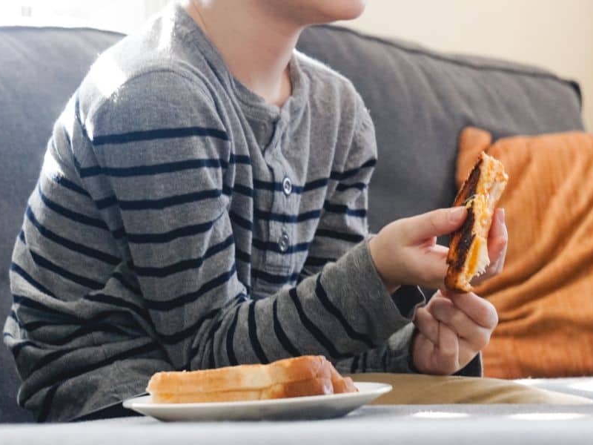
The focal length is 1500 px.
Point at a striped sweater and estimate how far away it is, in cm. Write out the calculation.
Location: (196, 229)
Endpoints: (7, 321), (374, 140)
Apparent size = sqrt((374 - 7)**2 + (321 - 140)**2) = 409 px
True size ~ 36.2 cm
Depth = focal length * true size / apparent size = 1500 * 36.2 / 409 = 132.8 cm
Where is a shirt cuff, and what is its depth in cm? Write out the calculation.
Location: (364, 293)
Endpoints: (341, 256), (391, 334)
Apparent size = sqrt((391 - 341)**2 + (334 - 256)**2) = 93 px
True size ~ 7.8 cm
Depth = focal length * true size / apparent size = 1500 * 7.8 / 93 = 125.8 cm
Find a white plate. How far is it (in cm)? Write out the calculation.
Location: (263, 406)
Endpoints: (125, 406), (390, 389)
Apparent size = sqrt((390 - 125)**2 + (406 - 389)**2) = 266 px
True size ~ 17.1 cm
Depth = focal length * true size / apparent size = 1500 * 17.1 / 266 = 96.4 cm
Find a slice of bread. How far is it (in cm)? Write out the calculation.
Location: (250, 382)
Endpoints: (147, 389), (348, 377)
Apparent size = sqrt((348 - 147)**2 + (389 - 377)**2) = 201 px
True size ~ 13.7 cm
Depth = focal length * true size / apparent size = 1500 * 13.7 / 201 = 102.2 cm
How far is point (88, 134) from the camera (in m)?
1.32
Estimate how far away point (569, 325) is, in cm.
177.6
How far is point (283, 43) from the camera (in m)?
1.45
